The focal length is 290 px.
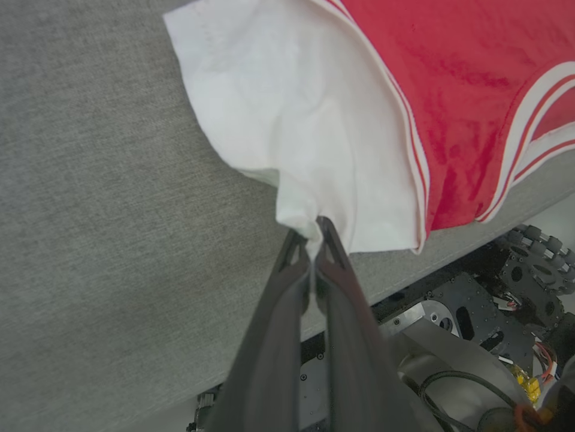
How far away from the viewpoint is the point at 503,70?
0.542 ft

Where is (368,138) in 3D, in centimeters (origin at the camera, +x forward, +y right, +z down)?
(14.7, 4.2, -4.0)

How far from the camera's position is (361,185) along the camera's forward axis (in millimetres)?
150

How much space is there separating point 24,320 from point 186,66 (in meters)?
0.126

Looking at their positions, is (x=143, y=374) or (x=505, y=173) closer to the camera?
(x=143, y=374)

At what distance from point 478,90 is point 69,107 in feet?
0.686

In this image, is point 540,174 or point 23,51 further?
point 540,174

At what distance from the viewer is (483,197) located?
173 millimetres

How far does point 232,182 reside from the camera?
0.138 metres

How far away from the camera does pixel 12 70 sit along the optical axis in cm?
10.8

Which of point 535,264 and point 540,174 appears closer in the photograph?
point 540,174

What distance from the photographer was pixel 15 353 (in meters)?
0.124

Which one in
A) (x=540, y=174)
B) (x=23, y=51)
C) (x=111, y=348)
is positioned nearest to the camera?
(x=23, y=51)

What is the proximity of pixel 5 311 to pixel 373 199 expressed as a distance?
0.172 metres

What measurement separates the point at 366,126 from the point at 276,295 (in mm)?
107

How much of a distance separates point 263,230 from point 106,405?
0.366 feet

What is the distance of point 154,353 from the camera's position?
14.2 cm

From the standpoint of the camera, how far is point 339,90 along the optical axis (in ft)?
0.459

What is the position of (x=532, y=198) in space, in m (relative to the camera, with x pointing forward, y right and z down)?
(0.207, 0.184, -0.013)

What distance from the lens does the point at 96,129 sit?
0.390 ft

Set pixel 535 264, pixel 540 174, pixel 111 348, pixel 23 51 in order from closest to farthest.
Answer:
pixel 23 51 < pixel 111 348 < pixel 540 174 < pixel 535 264

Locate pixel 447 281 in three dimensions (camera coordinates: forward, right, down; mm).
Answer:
(448, 250, 102)
